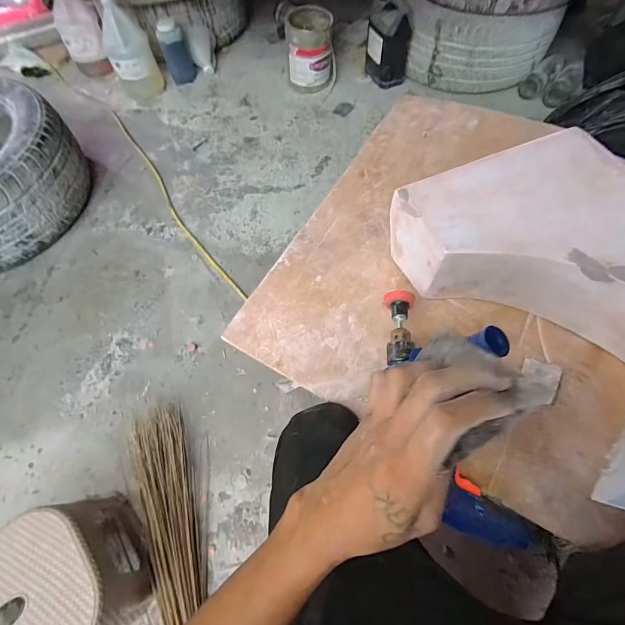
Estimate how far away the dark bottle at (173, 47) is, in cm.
135.4
